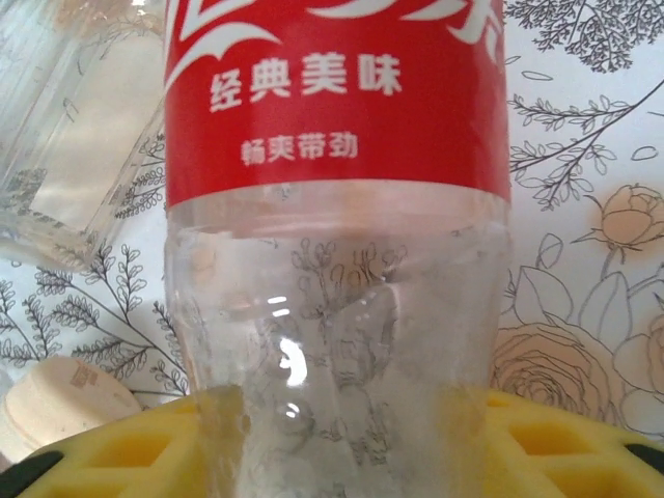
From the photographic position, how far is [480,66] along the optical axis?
0.069 m

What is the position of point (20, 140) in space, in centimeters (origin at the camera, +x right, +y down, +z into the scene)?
(-12.0, -4.1, 15.3)

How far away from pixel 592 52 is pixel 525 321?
0.088 metres

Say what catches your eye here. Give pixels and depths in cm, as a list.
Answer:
- red bottle (337, 156): 6.1 cm

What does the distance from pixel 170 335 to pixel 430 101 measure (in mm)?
104

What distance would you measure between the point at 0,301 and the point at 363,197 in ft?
0.469

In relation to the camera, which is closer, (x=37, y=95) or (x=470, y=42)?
(x=470, y=42)

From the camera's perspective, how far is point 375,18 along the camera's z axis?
6.1cm

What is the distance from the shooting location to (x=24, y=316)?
0.135 m

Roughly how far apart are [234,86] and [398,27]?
27mm

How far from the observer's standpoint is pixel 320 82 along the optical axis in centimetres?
6.1

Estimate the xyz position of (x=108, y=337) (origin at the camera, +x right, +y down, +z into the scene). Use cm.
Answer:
(-7.2, 2.8, 12.8)

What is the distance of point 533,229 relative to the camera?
0.380 ft

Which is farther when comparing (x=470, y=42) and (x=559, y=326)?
(x=559, y=326)

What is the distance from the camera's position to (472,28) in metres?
0.066

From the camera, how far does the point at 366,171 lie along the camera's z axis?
2.41 inches

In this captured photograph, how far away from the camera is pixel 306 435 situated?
0.067 meters

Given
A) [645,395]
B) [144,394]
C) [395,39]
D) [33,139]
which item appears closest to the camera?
[395,39]
